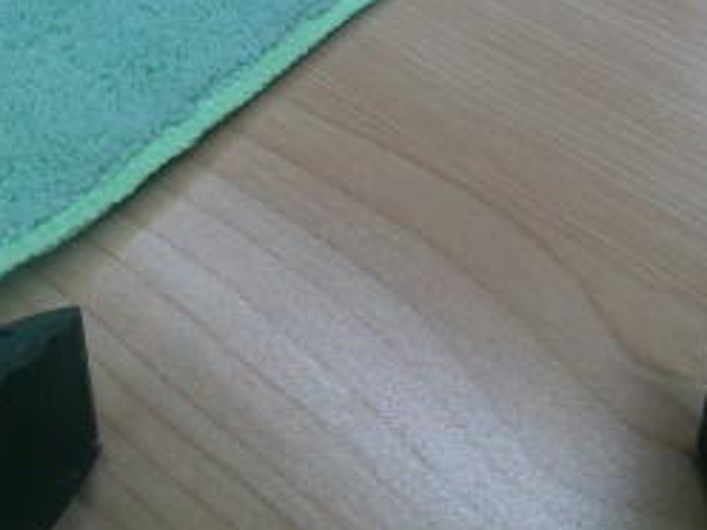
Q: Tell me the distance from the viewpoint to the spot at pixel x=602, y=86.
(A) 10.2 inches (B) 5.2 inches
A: B
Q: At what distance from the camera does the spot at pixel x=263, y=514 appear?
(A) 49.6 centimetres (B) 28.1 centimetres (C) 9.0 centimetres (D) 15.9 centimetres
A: C
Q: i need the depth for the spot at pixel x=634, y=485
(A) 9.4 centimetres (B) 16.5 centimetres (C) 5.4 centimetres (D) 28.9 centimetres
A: A
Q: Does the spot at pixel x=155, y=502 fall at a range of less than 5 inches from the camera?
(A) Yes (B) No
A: A
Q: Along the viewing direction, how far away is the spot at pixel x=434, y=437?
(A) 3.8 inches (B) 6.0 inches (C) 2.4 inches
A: A
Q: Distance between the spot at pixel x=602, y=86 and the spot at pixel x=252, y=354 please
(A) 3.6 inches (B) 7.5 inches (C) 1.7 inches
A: A
